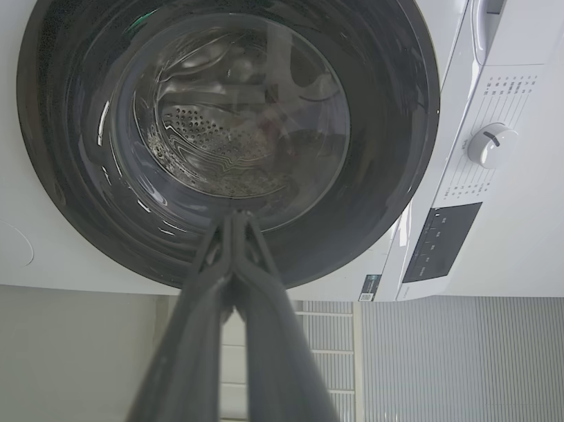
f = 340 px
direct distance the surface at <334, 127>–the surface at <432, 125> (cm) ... 11.4
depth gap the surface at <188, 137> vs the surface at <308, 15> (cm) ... 13.5
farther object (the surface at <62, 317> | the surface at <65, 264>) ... surface at <62, 317>
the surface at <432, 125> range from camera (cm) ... 40.1
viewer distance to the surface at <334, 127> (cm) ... 45.2
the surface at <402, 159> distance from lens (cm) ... 42.7
